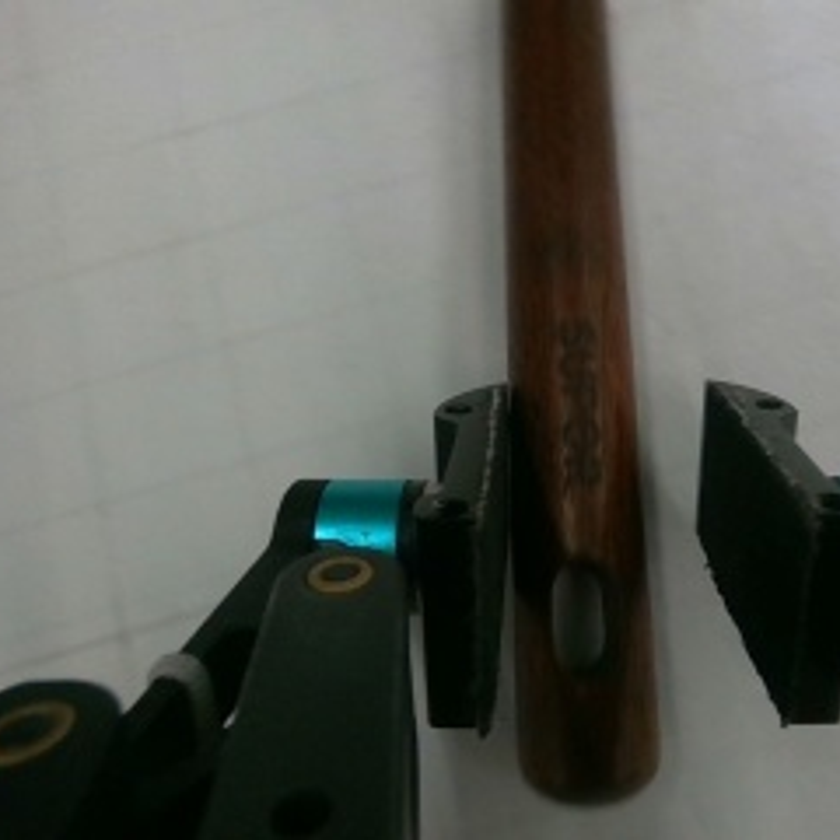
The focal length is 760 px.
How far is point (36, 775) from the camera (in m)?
0.047
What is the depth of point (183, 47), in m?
0.135
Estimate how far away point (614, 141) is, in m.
0.109
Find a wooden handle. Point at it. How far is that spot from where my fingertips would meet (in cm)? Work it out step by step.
Where the fingertips would meet: pixel (587, 463), depth ~ 11.2 cm
Wooden handle: pixel (586, 691), depth ~ 8.6 cm
Forward = object depth - fingertip depth = 8.6 - 11.2 = -2.6 cm
Right of the fingertips ~ -0.2 cm
Down from the fingertips ~ 2.4 cm
Total distance = sqrt(forward**2 + right**2 + down**2) = sqrt((-2.6)**2 + (-0.2)**2 + 2.4**2) = 3.5 cm
